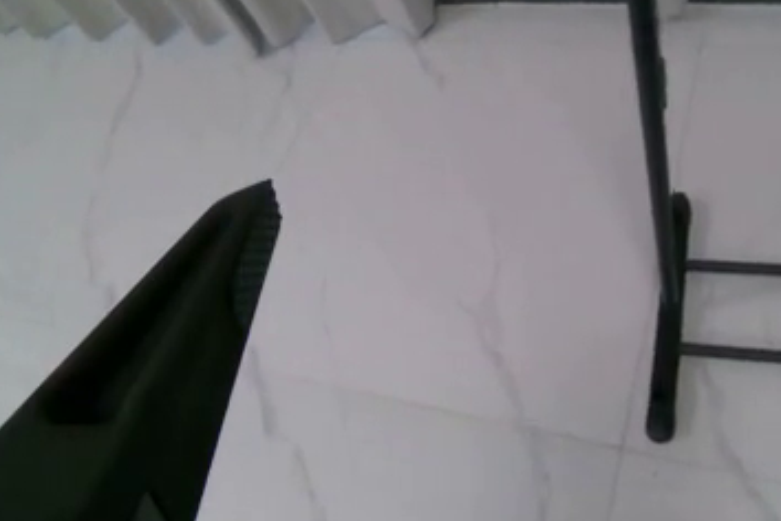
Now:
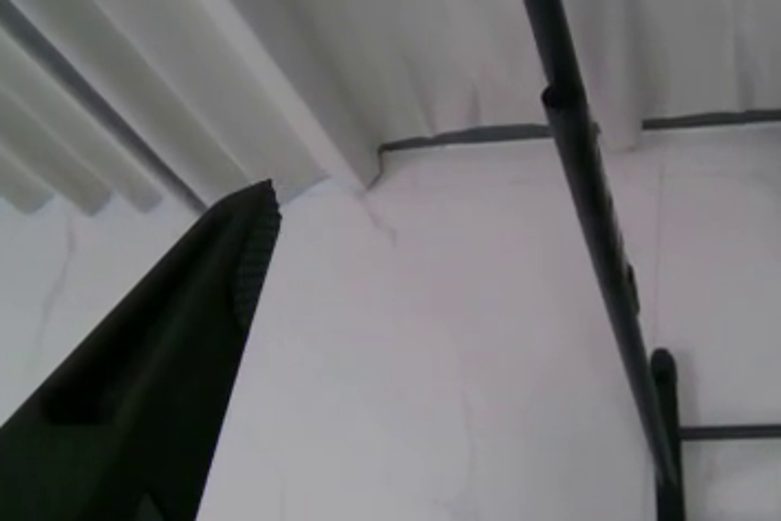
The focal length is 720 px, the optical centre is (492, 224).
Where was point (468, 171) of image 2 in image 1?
[518, 29]
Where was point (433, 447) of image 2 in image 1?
[464, 262]
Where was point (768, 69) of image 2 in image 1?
out of view
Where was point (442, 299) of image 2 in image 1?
[483, 139]
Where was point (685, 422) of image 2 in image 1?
[692, 256]
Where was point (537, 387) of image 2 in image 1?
[563, 220]
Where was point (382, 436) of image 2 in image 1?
[419, 250]
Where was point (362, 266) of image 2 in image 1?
[411, 106]
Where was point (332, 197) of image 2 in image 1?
[386, 43]
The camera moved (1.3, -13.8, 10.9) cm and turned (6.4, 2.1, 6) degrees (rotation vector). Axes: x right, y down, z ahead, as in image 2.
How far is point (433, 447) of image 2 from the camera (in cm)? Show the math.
In image 1: (464, 262)
Lens distortion: small
Corrected for the turn = (464, 262) rotated by (-6.4, -2.1, -6) degrees = (445, 348)
Parallax in y = 348 - 447 = -99 px
Pixels from centre = 348 - 224 = 124 px
Depth = (focal length * move down - pixels from centre * move ahead) / parallax = (720 * (-13.8) - 124 * 10.9) / (-99) = (-9936 - 1351.6) / (-99) = -11287.6 / (-99) = 114.0 cm
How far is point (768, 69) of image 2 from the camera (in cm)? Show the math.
In image 1: out of view, so can't triangulate
Estimated depth ~ 126.8 cm
